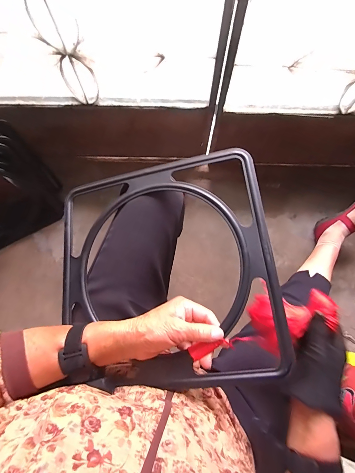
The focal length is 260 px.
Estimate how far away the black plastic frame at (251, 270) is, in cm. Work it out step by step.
Endpoints: (177, 161), (177, 390)
True span ≈ 34.5 cm
Span in pixels = 390 − 161 = 229 px
Distance from the camera = focal length × true span ÷ span in pixels = 260 × 34.5 ÷ 229 = 39.2 cm
